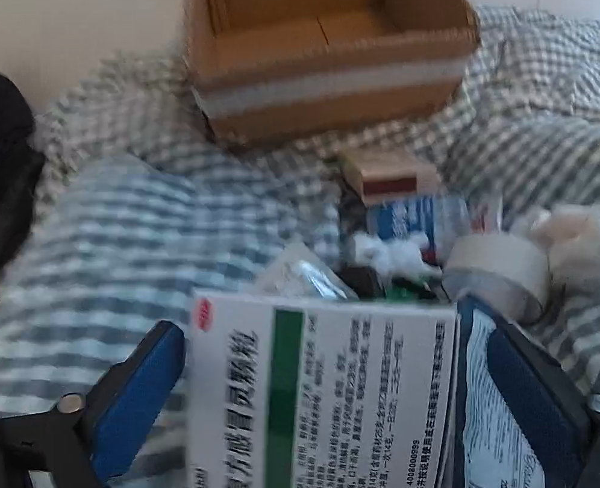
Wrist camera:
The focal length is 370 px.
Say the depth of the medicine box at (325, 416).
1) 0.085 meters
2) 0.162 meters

1

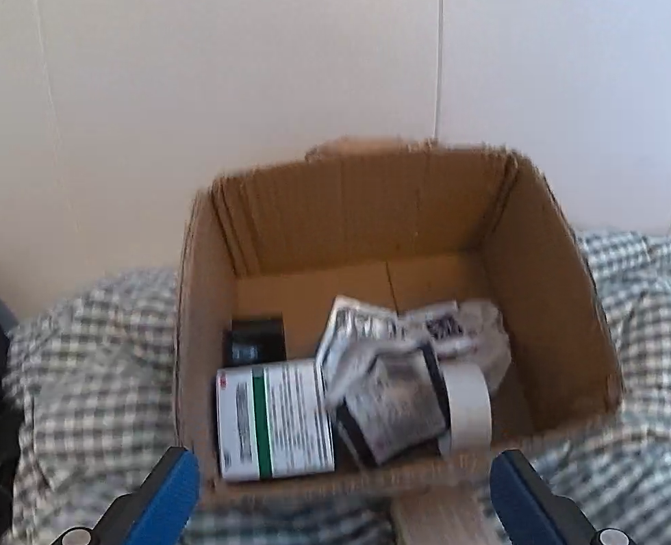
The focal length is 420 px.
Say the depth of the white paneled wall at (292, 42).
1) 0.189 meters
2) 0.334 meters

2

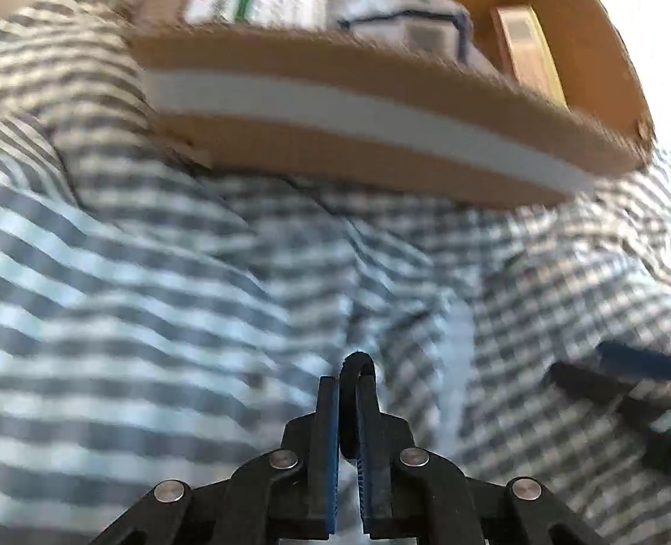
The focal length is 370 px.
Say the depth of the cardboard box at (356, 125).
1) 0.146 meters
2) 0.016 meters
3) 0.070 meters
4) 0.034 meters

1

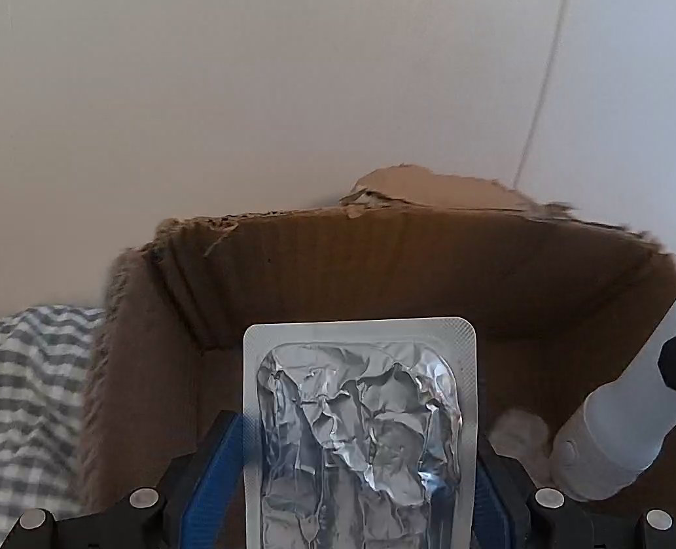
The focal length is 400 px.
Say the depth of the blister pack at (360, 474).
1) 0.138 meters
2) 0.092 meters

2

